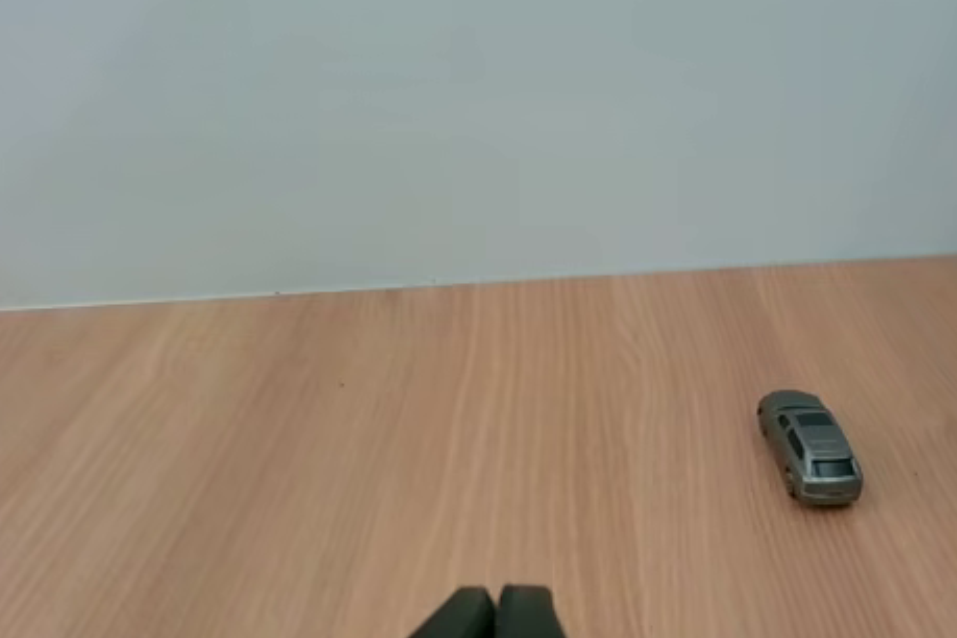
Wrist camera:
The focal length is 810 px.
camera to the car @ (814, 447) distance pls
Approximately 31.3 cm
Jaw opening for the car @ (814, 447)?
Approximately 2.8 cm
